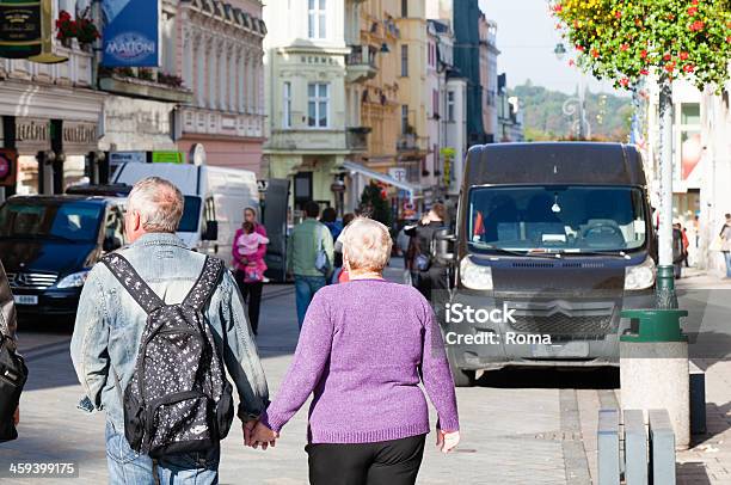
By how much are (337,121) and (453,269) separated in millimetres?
56284

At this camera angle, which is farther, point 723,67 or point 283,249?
point 283,249

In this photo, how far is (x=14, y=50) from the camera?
2817 cm

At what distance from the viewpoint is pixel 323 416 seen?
6.44 m

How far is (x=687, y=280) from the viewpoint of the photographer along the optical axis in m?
42.7

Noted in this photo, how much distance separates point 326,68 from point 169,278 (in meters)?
65.9

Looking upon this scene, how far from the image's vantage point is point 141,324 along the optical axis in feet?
20.3

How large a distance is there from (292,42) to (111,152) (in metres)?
29.4

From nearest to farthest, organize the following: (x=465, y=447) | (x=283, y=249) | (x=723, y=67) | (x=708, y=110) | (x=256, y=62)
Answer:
(x=465, y=447)
(x=723, y=67)
(x=283, y=249)
(x=708, y=110)
(x=256, y=62)

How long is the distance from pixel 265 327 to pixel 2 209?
394 cm

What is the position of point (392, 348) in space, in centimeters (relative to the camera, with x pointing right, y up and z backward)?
(10, -39, -644)

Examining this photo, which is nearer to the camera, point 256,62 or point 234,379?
point 234,379

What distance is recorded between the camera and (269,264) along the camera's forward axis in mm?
38531

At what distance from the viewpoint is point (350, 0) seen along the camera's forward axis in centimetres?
7412

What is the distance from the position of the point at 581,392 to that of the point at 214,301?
10.0 m

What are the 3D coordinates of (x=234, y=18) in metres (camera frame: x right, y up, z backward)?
(-4.25, 7.28, -56.62)

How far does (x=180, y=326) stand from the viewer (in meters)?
6.03

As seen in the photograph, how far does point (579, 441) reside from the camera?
1224 centimetres

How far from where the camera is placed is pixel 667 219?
20250mm

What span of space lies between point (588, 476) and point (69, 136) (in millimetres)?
28632

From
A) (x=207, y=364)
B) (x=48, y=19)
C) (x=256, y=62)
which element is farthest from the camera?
(x=256, y=62)

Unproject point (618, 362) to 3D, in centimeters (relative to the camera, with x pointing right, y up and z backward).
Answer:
(223, -106, -1539)

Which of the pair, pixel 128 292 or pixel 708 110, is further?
pixel 708 110
